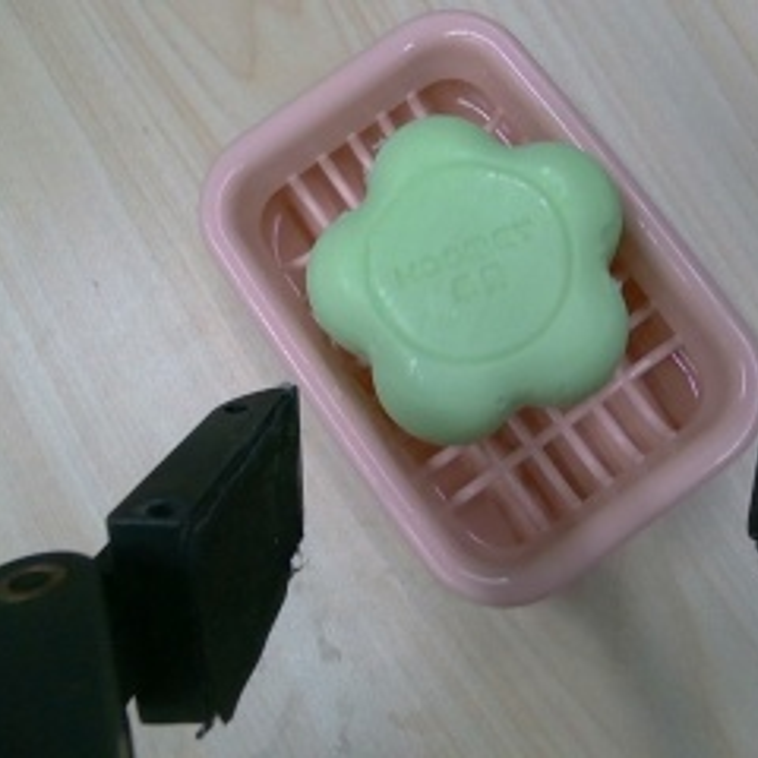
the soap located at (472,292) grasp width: 5.8 cm
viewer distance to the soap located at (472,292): 12.7 cm
